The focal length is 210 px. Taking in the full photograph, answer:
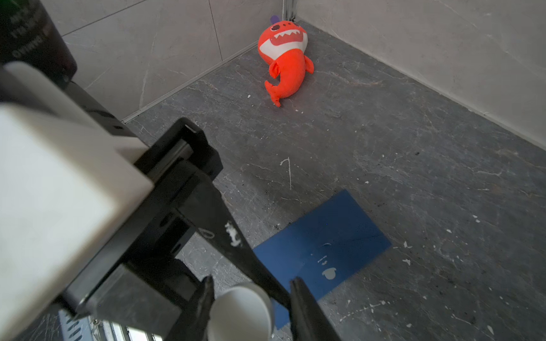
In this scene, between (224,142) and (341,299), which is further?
(224,142)

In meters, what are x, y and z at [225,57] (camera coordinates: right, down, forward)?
(-0.160, -0.354, 0.691)

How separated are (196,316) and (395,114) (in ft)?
1.797

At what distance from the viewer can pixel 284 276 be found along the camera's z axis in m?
0.349

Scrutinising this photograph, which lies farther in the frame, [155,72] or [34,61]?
[155,72]

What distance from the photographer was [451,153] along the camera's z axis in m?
0.452

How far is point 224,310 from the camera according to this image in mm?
82

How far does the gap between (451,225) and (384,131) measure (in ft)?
0.650

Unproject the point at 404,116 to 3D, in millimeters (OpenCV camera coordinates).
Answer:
(287, -113, 498)

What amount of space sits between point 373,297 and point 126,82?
69.8 cm

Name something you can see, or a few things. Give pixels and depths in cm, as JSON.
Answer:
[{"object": "white glue stick", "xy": [239, 316], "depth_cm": 8.1}]

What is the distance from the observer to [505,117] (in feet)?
1.622

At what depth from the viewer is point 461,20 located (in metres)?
0.454

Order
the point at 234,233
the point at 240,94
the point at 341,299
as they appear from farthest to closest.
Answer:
the point at 240,94 > the point at 341,299 > the point at 234,233

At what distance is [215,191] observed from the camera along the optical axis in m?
0.107

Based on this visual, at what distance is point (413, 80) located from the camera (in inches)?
21.52

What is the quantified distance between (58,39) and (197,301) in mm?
134

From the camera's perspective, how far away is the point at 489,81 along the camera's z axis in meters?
0.477
